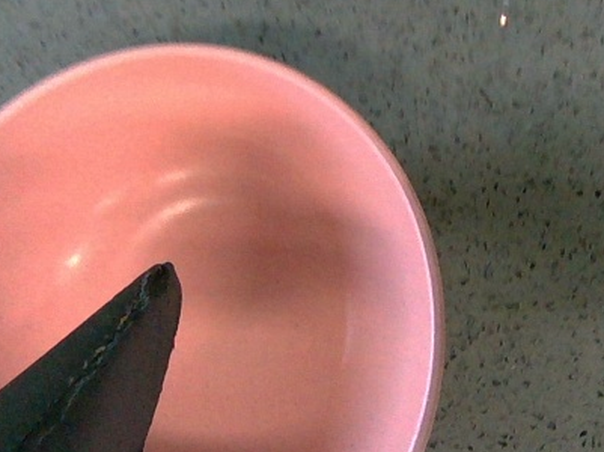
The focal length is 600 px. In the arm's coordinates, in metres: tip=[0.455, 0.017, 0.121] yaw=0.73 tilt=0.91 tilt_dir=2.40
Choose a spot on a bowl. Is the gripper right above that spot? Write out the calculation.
Bowl: pixel (208, 160)
Where the gripper would land: (409, 300)
Gap right in the image: about -0.065 m
Gap up in the image: about 0.049 m
Image right, in the arm's axes = (cos(yaw), sin(yaw)) = (cos(0.73), sin(0.73)) = (0.745, 0.667)
Image up, in the arm's axes = (-sin(yaw), cos(yaw)) = (-0.667, 0.745)
Move = gap right * image right + gap up * image up = -0.065 * (0.745, 0.667) + 0.049 * (-0.667, 0.745) = (-0.081, -0.007) m
Goal = tip + move = (0.455, 0.017) + (-0.081, -0.007) = (0.374, 0.010) m
Distance to move = sqrt((-0.081)^2 + (-0.007)^2) = 0.081 m
Lined up (within 0.02 m)? 0.081 >= 0.02, so no
